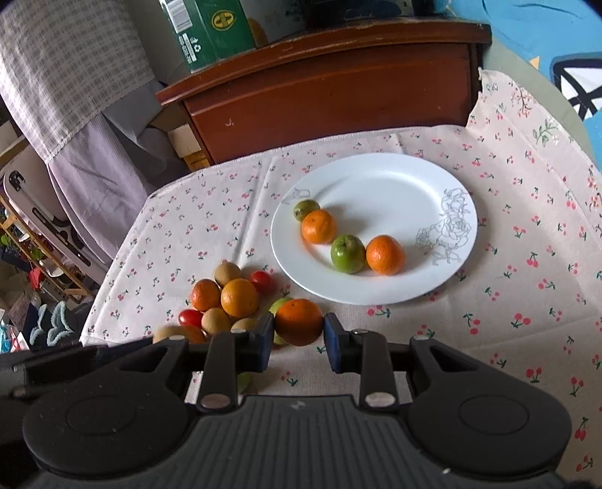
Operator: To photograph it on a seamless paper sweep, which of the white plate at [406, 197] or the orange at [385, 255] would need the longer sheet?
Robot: the white plate
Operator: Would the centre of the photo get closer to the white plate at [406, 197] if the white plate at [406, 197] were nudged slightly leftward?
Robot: yes
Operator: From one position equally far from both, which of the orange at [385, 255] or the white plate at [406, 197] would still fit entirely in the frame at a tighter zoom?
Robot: the orange
